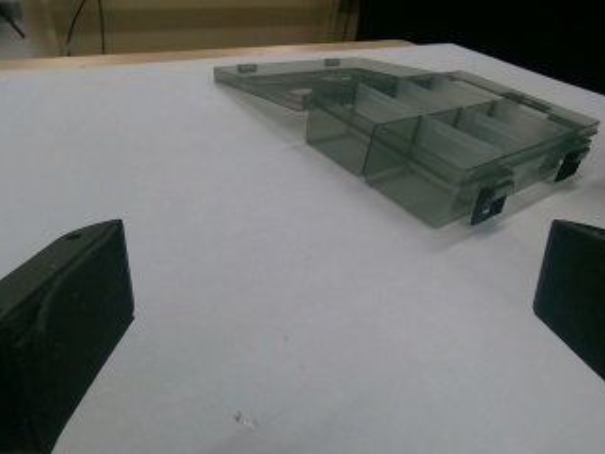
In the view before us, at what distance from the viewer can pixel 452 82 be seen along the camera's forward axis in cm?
39.7

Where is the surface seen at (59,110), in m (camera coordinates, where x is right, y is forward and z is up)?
(-0.180, 0.297, 0.086)

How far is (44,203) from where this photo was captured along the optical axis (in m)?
0.210

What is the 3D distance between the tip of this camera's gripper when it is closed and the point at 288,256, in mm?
97

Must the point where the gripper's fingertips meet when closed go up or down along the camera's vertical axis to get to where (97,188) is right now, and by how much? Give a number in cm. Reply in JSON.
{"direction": "up", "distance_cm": 2.4}

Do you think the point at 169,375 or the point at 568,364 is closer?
the point at 169,375

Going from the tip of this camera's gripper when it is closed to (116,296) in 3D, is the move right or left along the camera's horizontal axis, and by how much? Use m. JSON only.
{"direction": "left", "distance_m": 0.044}

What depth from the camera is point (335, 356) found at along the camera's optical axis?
0.538 ft

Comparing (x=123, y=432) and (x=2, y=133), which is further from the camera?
(x=2, y=133)

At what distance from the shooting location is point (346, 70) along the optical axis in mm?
483

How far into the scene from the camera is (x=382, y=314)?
0.186 meters

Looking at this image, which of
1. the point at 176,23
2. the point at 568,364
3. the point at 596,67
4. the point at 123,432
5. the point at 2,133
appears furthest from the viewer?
the point at 176,23

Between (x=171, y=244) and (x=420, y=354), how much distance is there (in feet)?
0.411

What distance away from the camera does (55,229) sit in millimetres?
196

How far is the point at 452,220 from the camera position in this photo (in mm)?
248

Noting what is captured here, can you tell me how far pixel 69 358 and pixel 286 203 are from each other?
0.185 meters

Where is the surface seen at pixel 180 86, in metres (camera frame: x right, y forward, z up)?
(-0.112, 0.373, 0.130)

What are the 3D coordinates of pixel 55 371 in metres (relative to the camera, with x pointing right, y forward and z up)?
(-0.039, 0.063, -0.023)

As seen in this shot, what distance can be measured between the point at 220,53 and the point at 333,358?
0.488m

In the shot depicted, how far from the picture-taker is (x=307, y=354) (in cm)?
16.2

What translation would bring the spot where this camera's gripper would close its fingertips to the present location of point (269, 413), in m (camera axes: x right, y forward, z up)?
(-0.018, 0.029, -0.062)

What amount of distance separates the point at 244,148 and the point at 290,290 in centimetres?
13.9

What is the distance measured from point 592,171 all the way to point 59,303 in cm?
41.4

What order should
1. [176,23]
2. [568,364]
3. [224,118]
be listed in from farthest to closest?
1. [176,23]
2. [224,118]
3. [568,364]

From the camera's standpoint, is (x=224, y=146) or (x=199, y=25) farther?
(x=199, y=25)

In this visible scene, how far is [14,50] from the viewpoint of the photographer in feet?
7.441

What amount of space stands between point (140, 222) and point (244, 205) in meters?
0.058
